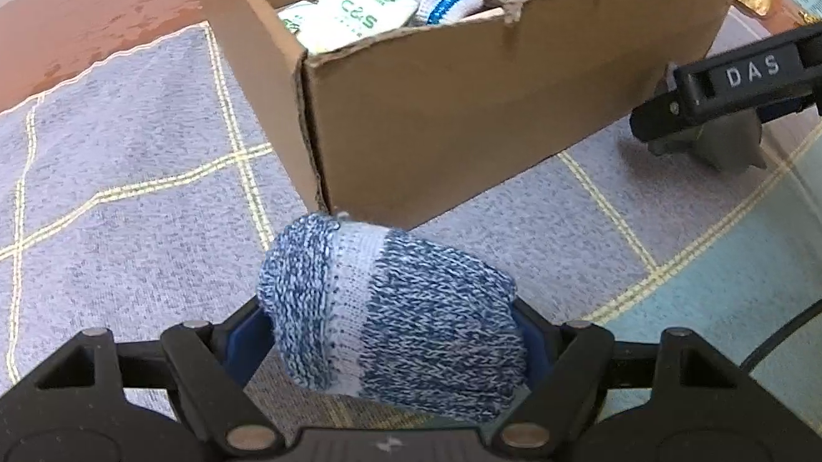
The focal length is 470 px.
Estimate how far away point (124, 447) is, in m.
0.05
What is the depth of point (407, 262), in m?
0.13
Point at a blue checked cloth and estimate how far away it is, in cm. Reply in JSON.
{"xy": [101, 158], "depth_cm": 23.6}
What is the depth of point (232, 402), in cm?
6.9
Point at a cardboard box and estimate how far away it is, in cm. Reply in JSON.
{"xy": [457, 108], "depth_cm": 15.2}
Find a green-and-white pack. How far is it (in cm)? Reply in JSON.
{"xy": [363, 9], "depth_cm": 23.9}
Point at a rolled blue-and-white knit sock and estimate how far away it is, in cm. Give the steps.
Pixel: (394, 320)
Opposite edges: (256, 289), (524, 346)
Size in the image = sqrt((524 - 256)^2 + (346 - 289)^2) = 274 px
True size: about 7.6 cm
Depth = focal length * true size / size in the image = 470 * 7.6 / 274 = 13.0 cm
